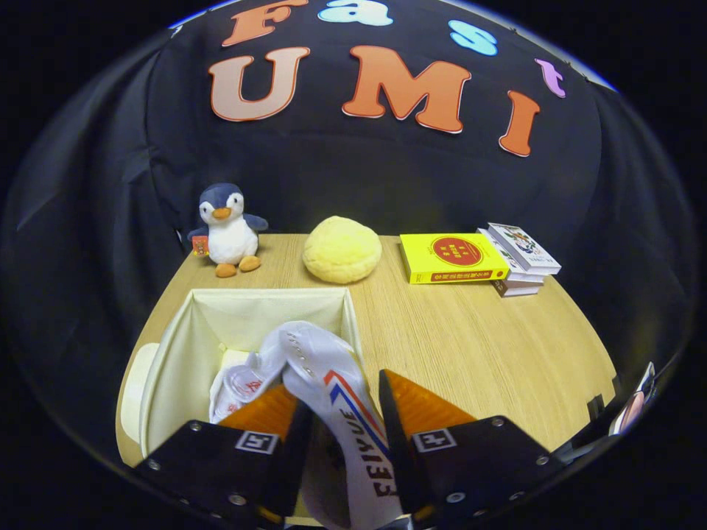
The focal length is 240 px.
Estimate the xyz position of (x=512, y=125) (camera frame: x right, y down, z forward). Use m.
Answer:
(0.534, -0.541, 0.534)

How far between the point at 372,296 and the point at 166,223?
80.2 centimetres

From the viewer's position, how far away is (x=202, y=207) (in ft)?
1.353

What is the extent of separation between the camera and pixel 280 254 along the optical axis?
593 mm

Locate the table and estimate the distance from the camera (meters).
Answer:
(470,346), 0.397 meters

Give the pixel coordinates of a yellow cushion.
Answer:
(342,249)

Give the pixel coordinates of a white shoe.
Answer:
(337, 383)

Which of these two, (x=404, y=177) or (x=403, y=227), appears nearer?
(x=404, y=177)

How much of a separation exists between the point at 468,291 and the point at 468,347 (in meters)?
0.192

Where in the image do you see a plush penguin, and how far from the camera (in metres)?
(227, 230), 0.461 metres

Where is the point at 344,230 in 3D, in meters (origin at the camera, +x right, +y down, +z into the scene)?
(-0.018, -0.079, 0.479)

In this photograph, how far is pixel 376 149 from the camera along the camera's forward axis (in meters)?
0.630

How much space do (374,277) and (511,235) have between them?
18.88 inches

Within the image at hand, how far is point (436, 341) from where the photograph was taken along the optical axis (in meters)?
0.403

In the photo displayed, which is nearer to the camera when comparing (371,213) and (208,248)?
(208,248)

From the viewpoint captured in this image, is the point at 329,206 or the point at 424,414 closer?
the point at 424,414

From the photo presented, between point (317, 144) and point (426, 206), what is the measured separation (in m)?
0.411

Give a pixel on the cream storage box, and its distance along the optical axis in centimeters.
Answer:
[174,346], 19.2 centimeters

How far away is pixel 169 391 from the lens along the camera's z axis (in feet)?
0.515

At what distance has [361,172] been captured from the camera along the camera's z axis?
67.8 centimetres

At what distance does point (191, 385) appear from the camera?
205 millimetres

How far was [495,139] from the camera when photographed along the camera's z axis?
583 mm
